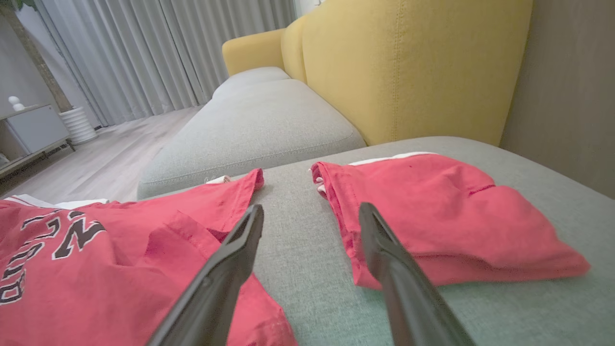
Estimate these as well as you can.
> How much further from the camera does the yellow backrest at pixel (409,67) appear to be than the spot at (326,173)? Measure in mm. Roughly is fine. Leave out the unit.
235
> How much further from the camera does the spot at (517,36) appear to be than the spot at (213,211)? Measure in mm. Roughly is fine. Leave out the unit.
176
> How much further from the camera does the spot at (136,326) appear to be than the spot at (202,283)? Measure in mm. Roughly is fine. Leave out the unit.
68
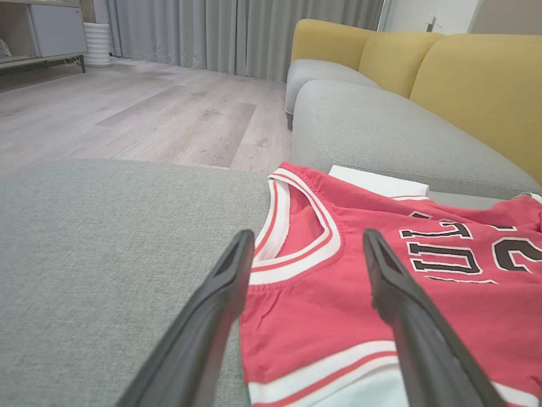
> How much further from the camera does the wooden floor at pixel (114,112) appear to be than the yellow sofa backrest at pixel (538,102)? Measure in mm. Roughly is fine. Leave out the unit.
1038
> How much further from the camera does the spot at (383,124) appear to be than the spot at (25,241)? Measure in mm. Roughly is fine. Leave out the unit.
463
